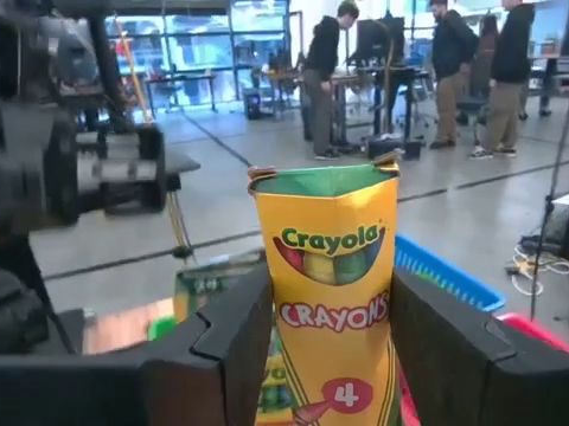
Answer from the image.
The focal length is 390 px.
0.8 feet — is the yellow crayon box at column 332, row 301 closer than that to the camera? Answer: yes
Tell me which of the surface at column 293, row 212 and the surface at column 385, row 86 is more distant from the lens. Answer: the surface at column 385, row 86
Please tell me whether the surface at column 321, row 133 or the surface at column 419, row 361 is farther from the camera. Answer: the surface at column 321, row 133
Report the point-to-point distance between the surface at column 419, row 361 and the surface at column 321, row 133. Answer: approx. 14 feet
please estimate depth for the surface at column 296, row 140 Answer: approx. 16 feet
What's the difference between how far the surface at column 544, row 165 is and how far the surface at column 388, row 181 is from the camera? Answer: approx. 12 feet
